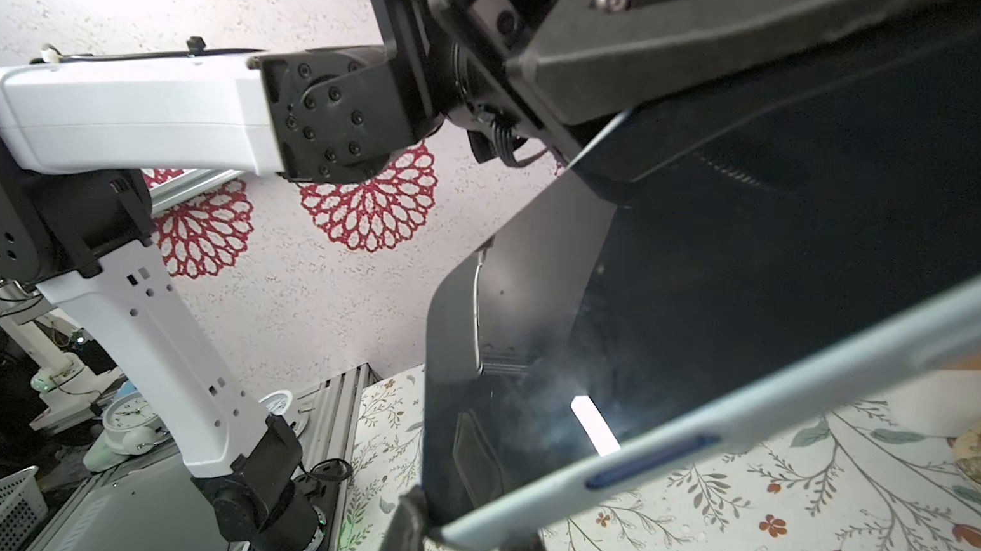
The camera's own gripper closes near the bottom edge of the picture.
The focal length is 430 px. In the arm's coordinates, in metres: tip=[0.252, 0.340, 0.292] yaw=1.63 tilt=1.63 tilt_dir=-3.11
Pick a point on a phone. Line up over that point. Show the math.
Phone: at (839, 233)
Where the gripper would land: (467, 530)
Error right in the image ≈ 0.073 m
Error up in the image ≈ -0.009 m, after correcting for the viewing angle (in raw pixels, the point is above the landing spot)
Image right, in the arm's axes = (cos(yaw), sin(yaw)) = (cos(1.63), sin(1.63)) = (-0.059, 0.998)
Image up, in the arm's axes = (-sin(yaw), cos(yaw)) = (-0.998, -0.059)
Move = error right * image right + error up * image up = 0.073 * (-0.059, 0.998) + (-0.009) * (-0.998, -0.059) = (0.005, 0.073) m
New position = tip + move = (0.252, 0.340) + (0.005, 0.073) = (0.257, 0.413) m
Distance to move = sqrt(0.005^2 + 0.073^2) = 0.073 m
Lined up before the move (within 0.02 m)? 0.073 >= 0.02, so no
